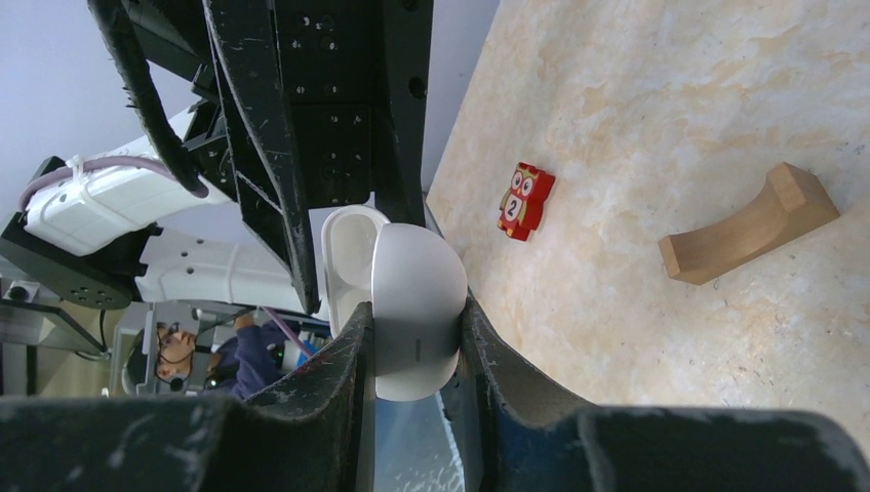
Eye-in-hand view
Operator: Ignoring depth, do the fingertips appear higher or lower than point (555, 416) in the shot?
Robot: higher
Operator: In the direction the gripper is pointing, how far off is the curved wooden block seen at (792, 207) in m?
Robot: 0.059 m
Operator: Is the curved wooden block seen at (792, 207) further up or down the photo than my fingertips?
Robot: up
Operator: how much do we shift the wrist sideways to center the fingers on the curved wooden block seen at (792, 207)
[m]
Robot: right: 0.163 m
